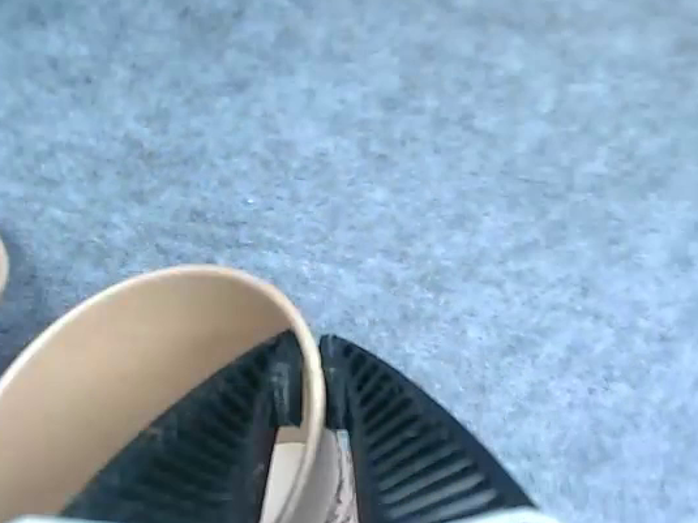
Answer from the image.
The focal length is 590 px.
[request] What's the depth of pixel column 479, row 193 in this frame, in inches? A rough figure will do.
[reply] 7in
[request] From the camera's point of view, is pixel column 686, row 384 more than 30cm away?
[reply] No
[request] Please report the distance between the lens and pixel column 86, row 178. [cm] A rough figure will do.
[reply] 16cm
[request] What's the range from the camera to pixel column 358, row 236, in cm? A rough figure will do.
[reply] 18cm
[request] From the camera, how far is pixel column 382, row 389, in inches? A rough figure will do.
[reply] 4in
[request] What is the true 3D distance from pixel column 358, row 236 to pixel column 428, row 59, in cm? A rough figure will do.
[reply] 5cm
